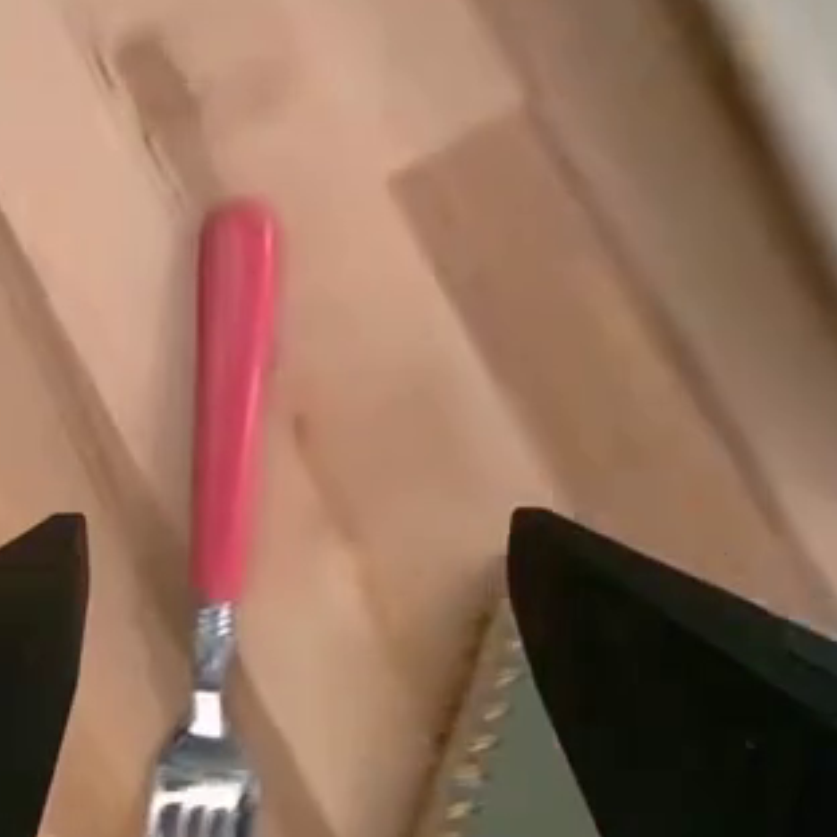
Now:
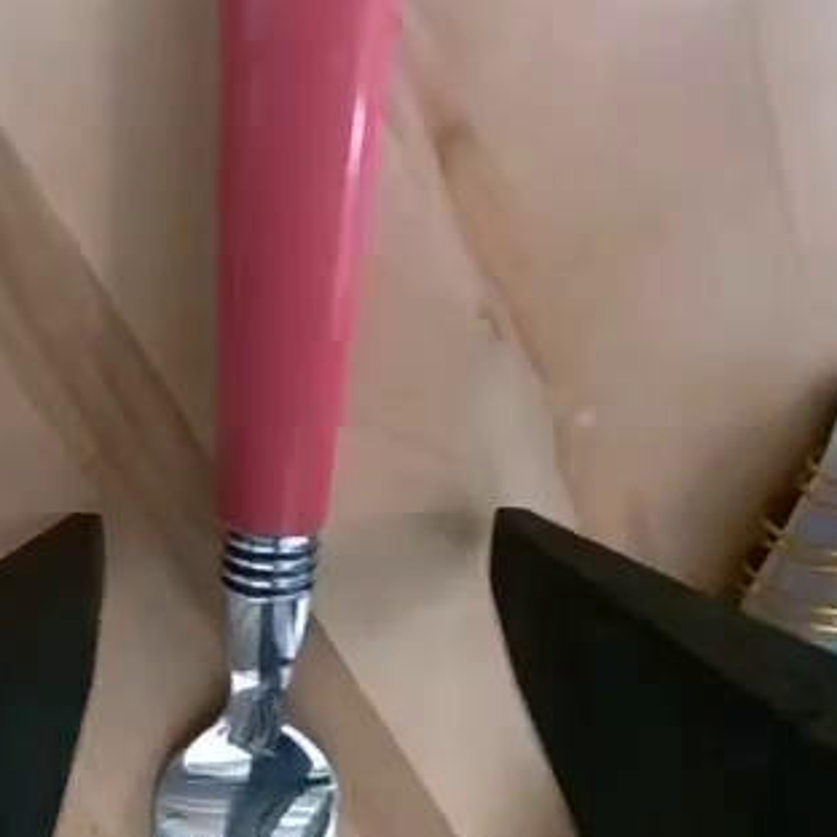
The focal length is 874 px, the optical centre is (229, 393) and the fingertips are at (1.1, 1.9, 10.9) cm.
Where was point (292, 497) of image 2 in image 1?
[234, 586]
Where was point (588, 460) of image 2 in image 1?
[378, 591]
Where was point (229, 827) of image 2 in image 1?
[191, 790]
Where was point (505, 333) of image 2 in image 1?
[332, 524]
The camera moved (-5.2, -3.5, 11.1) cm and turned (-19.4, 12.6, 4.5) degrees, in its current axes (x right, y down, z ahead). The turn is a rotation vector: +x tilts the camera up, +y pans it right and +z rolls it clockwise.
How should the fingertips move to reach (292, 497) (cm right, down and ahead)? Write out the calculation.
In image 1: (234, 586)
Lens distortion: small
Without the rotation = (234, 586) rotated by (19.4, -12.6, -4.5) degrees = (42, 293)
Disparity in x = 42 - 292 = -250 px
Pixels from centre = 42 - 229 = -187 px
Depth = (focal length * move right - pixels from centre * move ahead) / disparity = (874 * (-5.2) - (-187) * 11.1) / (-250) = (-4544.8 - (-2075.7)) / (-250) = -2469.1 / (-250) = 9.9 cm
Right of the camera = (x - centre x) * depth / focal length = (292 - 229) * 9.9 / 874 = 0.7 cm
Down from the camera = (y - centre y) * depth / focal length = (497 - 393) * 9.9 / 874 = 1.2 cm
From the fingertips = (right, down, depth) - fingertips = (0.7, 1.2, 9.9) - (1.1, 1.9, 10.9) = (-0.4, -0.7, -1.0) cm
Would closing now pinch that exact spot? maybe
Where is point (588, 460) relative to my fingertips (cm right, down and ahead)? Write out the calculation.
In image 1: (378, 591)
Lens distortion: small
Without the rotation = (378, 591) rotated by (19.4, -12.6, -4.5) degrees = (185, 285)
Disparity in x = 185 - 588 = -403 px
Pixels from centre = 185 - 229 = -44 px
Depth = (focal length * move right - pixels from centre * move ahead) / disparity = (874 * (-5.2) - (-44) * 11.1) / (-403) = (-4544.8 - (-488.4)) / (-403) = -4056.4 / (-403) = 10.1 cm
Right of the camera = (x - centre x) * depth / focal length = (588 - 229) * 10.1 / 874 = 4.1 cm
Down from the camera = (y - centre y) * depth / focal length = (460 - 393) * 10.1 / 874 = 0.8 cm
From the fingertips = (right, down, depth) - fingertips = (4.1, 0.8, 10.1) - (1.1, 1.9, 10.9) = (3.0, -1.1, -0.8) cm
Would closing now pinch that exact spot? maybe
